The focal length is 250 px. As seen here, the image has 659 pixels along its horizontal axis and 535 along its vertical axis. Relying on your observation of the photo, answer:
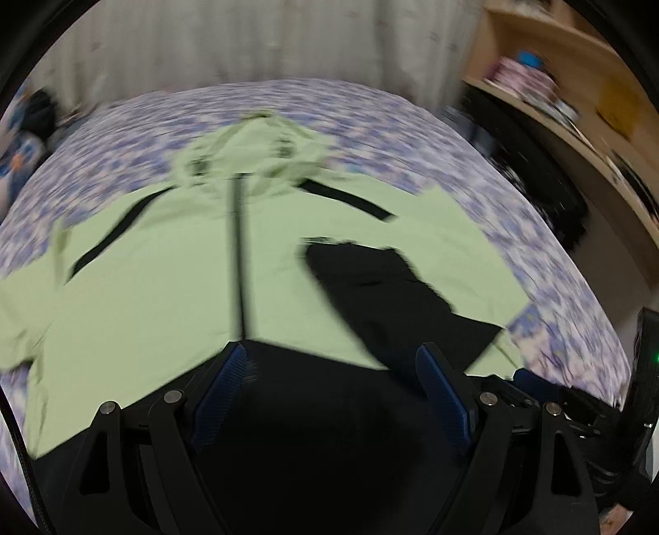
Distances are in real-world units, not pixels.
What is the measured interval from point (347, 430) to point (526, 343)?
24.9 centimetres

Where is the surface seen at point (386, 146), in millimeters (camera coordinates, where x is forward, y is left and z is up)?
(488, -127, 288)

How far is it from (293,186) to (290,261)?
13.6 cm

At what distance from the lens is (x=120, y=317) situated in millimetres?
189

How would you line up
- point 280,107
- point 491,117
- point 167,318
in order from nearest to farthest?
point 167,318
point 280,107
point 491,117

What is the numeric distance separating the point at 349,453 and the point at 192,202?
12.52 inches

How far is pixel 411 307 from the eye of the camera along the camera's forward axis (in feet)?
0.773

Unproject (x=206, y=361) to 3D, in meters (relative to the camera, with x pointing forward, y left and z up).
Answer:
(0.187, 0.102, -0.069)

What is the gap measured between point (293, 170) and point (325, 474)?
353mm

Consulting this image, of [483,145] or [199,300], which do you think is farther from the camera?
[483,145]

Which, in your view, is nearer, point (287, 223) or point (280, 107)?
point (287, 223)

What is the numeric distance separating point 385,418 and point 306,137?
450 mm

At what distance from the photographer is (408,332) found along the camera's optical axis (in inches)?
8.51

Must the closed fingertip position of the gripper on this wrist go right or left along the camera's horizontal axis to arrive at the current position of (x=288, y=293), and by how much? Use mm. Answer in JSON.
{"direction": "left", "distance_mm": 37}

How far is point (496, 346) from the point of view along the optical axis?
0.727ft

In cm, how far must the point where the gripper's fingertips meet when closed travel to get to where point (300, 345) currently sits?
8.3

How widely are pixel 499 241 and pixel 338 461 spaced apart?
0.398 m

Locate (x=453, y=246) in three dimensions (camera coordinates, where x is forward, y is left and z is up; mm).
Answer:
(321, -174, 45)

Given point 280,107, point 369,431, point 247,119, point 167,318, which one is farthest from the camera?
point 280,107

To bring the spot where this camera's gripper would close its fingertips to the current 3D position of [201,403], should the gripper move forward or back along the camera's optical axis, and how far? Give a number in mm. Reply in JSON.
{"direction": "back", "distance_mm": 65}

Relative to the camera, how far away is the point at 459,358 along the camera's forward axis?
211mm

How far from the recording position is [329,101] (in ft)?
2.060

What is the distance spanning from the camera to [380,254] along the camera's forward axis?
28.1 centimetres

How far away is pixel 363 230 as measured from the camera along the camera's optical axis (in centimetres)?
30.8

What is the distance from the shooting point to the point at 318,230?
0.980ft

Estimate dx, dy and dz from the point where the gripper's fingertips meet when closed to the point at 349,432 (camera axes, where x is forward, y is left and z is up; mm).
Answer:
(30, -16, -78)

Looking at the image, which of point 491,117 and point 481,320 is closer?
point 481,320
